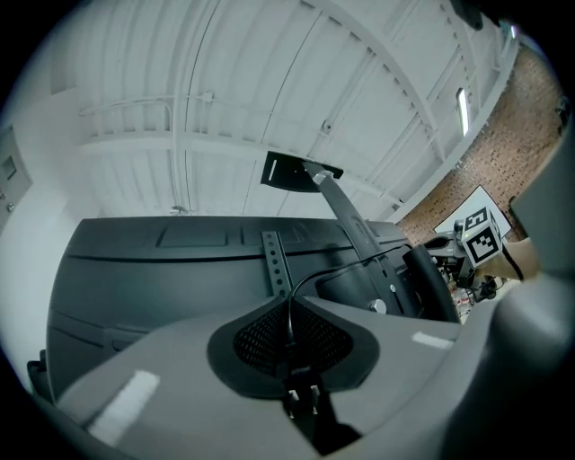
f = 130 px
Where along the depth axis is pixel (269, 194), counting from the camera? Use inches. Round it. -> Approximately 71 in.
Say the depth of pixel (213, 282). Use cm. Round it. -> Approximately 18 cm.
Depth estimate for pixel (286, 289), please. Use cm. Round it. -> Approximately 18 cm.
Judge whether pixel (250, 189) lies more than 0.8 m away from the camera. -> Yes.
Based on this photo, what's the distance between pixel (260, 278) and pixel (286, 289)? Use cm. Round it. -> Approximately 5 cm.
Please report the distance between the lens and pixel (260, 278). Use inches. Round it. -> Approximately 8 in.
